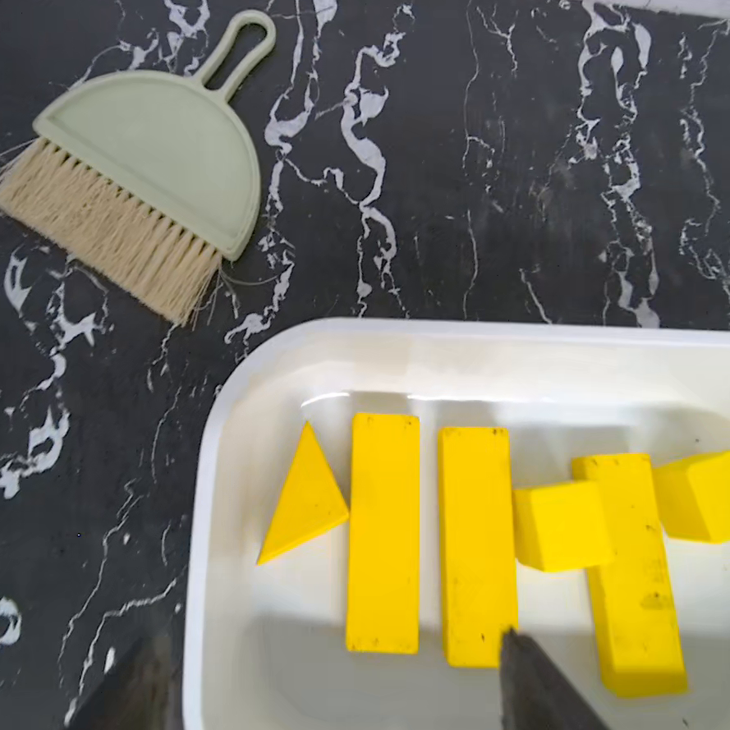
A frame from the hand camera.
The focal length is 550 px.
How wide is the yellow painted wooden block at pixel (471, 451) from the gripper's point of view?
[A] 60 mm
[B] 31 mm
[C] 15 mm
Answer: B
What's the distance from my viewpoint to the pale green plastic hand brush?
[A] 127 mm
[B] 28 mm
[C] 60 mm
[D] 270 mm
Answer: D
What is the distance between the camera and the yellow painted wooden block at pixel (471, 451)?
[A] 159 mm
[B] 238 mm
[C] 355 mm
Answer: B
